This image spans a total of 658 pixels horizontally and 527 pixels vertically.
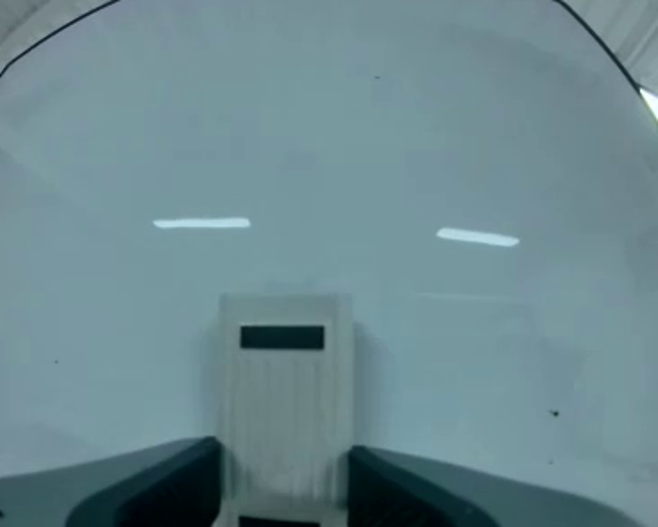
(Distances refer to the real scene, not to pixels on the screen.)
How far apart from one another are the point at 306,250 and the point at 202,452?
4.42 inches

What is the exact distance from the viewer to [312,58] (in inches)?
8.66

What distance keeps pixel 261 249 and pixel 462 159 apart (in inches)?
5.89

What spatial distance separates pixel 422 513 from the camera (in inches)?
1.90

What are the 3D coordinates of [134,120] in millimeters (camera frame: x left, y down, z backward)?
(163, -133, -189)

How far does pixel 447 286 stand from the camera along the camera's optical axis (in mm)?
149

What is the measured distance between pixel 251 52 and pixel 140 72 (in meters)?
0.124

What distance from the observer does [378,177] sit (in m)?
0.171

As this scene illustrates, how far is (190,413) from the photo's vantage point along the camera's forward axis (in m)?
0.120

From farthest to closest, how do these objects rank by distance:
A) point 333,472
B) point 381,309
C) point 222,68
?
point 222,68
point 381,309
point 333,472

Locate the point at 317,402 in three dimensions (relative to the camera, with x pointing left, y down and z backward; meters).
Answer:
(0.003, 0.047, -0.083)

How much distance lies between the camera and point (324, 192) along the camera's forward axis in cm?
16.6

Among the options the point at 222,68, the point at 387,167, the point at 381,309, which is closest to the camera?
the point at 381,309

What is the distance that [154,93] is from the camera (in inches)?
7.95

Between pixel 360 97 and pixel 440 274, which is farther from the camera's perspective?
pixel 360 97

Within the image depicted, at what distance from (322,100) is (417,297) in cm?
15.9

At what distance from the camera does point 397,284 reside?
14.8 centimetres

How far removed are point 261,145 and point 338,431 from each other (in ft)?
0.577

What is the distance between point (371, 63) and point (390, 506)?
29.6cm

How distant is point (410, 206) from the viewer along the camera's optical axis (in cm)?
16.5

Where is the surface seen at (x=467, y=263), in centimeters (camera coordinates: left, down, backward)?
(-8.2, -0.1, -15.5)

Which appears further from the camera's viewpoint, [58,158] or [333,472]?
[58,158]

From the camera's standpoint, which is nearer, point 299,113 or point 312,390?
point 312,390
